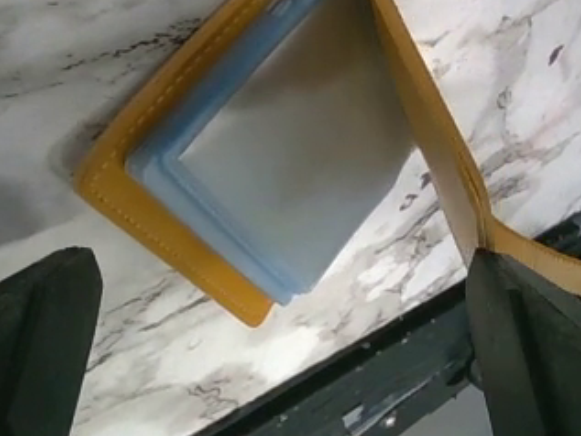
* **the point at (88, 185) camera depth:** 6.2 inches
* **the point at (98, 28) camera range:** 5.4 inches
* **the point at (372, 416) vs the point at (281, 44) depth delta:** 10.1 inches
